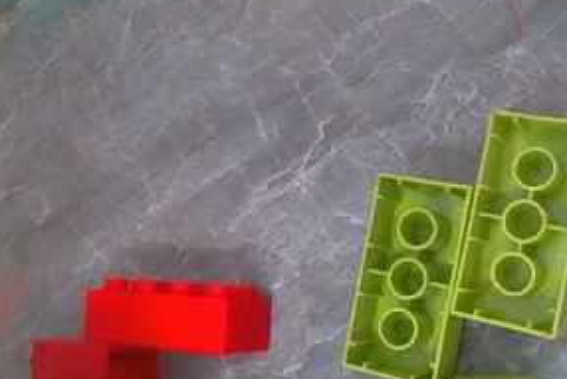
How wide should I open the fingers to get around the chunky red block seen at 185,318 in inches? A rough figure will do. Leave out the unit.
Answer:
1
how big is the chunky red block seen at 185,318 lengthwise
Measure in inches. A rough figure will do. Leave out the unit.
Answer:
3
